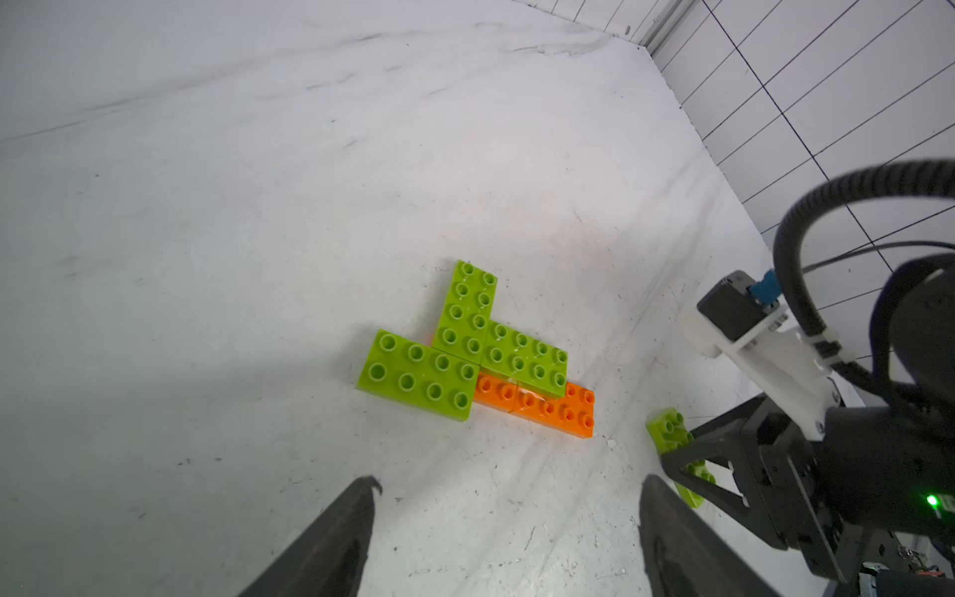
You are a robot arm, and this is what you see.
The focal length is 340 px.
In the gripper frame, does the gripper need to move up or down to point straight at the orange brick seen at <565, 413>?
Move down.
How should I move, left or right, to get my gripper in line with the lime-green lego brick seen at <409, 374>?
I'm going with left.
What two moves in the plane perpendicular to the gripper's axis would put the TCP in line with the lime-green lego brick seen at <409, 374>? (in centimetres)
Shift 4.3 cm left and 2.7 cm down.
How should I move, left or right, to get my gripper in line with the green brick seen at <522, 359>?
I'm going with right.
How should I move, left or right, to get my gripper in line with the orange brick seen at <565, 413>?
I'm going with right.
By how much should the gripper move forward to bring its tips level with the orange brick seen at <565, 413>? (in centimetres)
Around 10.5 cm to go.
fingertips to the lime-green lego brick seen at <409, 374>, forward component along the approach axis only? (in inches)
I'd say 3.2 in.
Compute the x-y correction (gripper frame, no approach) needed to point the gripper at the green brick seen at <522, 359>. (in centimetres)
Go 2.2 cm right and 4.2 cm down.
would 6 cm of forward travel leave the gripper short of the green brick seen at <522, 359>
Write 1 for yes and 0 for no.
1
